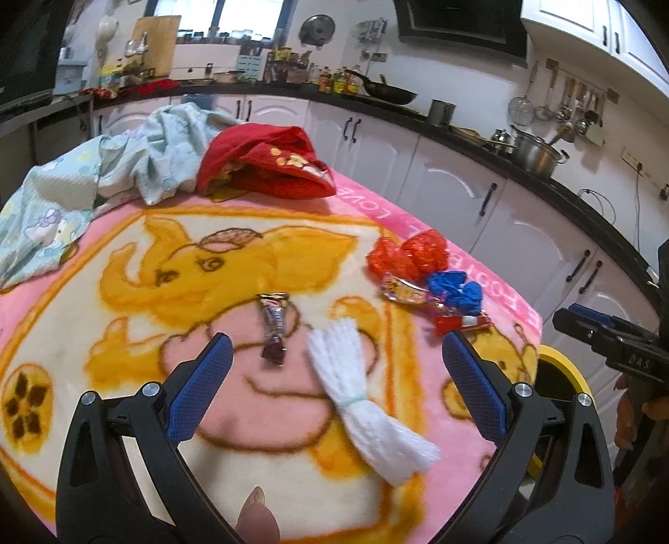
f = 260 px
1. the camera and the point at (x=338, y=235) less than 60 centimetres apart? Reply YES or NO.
YES
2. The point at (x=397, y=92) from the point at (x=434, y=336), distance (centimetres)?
Approx. 132.5 centimetres
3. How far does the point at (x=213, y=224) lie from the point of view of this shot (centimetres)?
Approx. 31.8 centimetres
